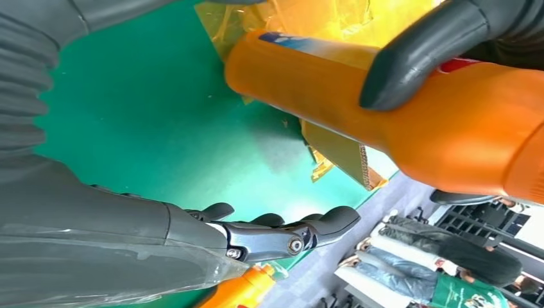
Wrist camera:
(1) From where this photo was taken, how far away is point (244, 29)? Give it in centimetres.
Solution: Approximately 21.5 cm
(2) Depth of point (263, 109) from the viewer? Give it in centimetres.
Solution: Approximately 27.1 cm
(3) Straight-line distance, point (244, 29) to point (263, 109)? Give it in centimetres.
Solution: Approximately 7.8 cm
